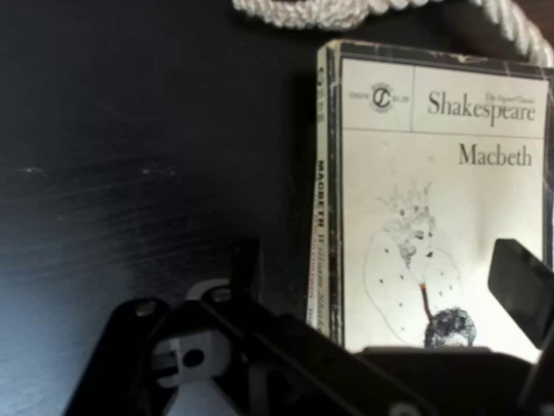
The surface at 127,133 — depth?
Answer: The depth is 5.9 in.
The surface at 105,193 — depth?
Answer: The depth is 5.9 in.
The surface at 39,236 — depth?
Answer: The depth is 5.7 in.
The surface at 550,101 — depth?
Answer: The depth is 6.8 in.
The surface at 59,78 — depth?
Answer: The depth is 5.6 in.
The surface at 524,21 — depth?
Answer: The depth is 7.1 in.
